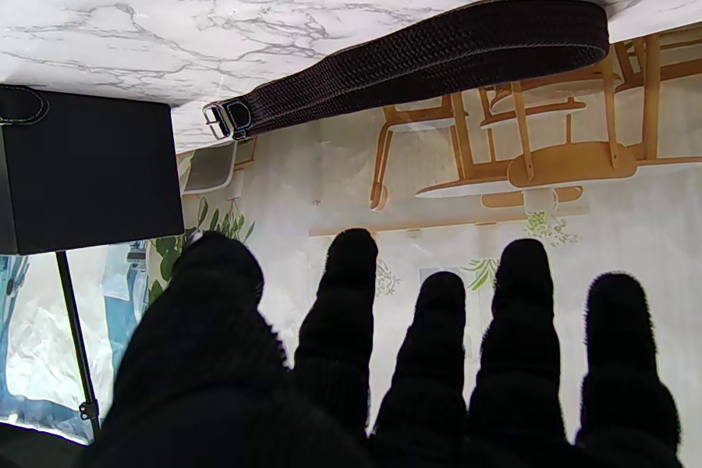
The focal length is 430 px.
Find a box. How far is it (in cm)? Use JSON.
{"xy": [76, 172], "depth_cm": 40.2}
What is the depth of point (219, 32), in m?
0.300
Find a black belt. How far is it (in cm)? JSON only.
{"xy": [427, 54], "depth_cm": 31.8}
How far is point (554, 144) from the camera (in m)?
0.644
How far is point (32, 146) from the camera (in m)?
0.375
